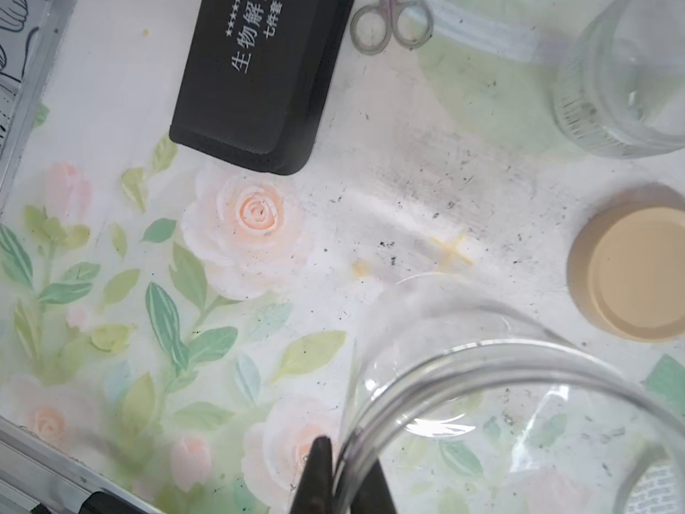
Guess how far the spot at pixel <248, 295> is from the lens. Report lengths in m. Number only.
0.267

In three-dimensional space, how far apart are the spot at pixel <402, 145> and the spot at pixel <248, 295>, in m? Number only.
0.146

What's the distance to the spot at pixel <655, 235> from the camera position, in m? Number only.
0.223

If I'm looking through this camera, how far away is the spot at pixel <429, 236>, in m? Number only.
0.251

Measure the straight-line distance from the spot at pixel <655, 235> to the spot at pixel <168, 240>. Report lengths in m. Number only.
0.321

Could you estimate how far the spot at pixel <198, 433> is from the camera, in m? Number only.
0.281

Between the spot at pixel <429, 236> and the spot at pixel <46, 265>, what's the distance, in m? Number only.
0.288

